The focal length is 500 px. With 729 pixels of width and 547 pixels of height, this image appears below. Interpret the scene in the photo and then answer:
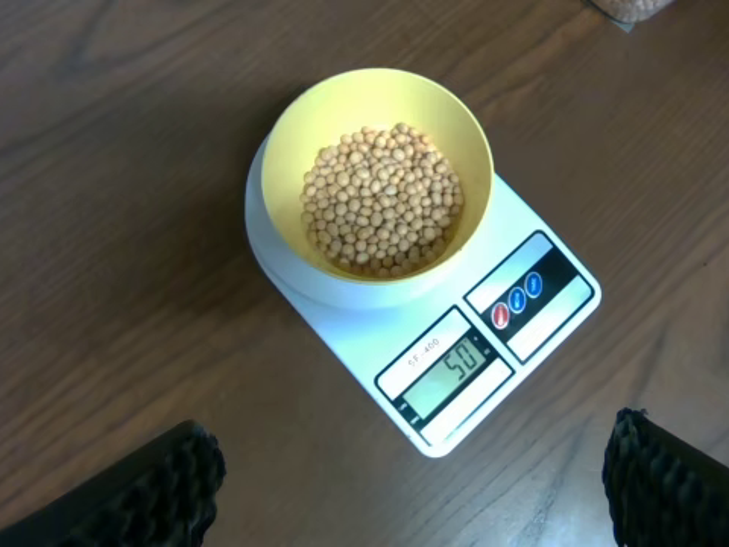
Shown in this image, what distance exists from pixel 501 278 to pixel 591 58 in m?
0.195

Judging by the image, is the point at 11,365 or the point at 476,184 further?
the point at 11,365

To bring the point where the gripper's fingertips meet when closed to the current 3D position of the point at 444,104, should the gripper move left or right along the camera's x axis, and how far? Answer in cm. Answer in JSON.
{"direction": "right", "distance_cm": 3.5}

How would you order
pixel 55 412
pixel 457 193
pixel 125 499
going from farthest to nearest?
pixel 55 412
pixel 457 193
pixel 125 499

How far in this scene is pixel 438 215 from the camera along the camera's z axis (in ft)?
0.934

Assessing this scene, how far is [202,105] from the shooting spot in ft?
1.201

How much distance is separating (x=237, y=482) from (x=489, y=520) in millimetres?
152

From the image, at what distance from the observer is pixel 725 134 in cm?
33.4

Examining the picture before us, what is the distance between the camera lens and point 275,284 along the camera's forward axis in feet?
1.084

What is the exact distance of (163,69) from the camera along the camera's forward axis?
0.376 m

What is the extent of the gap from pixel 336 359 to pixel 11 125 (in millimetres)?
285

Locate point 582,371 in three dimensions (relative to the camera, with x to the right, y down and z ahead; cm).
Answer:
(14.0, 6.3, 30.2)

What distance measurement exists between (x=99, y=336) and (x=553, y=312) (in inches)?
11.31

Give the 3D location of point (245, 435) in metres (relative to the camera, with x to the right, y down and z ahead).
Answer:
(-0.071, 0.099, 0.309)

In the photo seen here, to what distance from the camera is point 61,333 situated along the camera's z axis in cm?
33.3

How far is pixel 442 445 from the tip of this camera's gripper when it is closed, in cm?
20.4

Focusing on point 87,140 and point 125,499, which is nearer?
point 125,499

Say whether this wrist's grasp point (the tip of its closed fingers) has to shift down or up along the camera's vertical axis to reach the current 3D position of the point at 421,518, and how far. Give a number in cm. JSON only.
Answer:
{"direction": "down", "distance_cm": 11.2}

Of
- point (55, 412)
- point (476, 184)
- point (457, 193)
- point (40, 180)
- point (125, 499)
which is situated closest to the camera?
point (125, 499)

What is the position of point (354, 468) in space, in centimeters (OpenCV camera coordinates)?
(-0.5, 11.8, 30.0)

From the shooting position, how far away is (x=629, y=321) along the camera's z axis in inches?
12.10

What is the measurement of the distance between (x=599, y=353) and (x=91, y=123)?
0.383 metres

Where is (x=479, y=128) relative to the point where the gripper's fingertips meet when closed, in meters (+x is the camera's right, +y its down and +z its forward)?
(0.052, -0.110, 0.161)

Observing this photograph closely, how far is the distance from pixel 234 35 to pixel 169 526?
1.223 feet

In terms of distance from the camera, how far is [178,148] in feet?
1.178

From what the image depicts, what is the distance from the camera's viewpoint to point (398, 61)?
0.364 meters
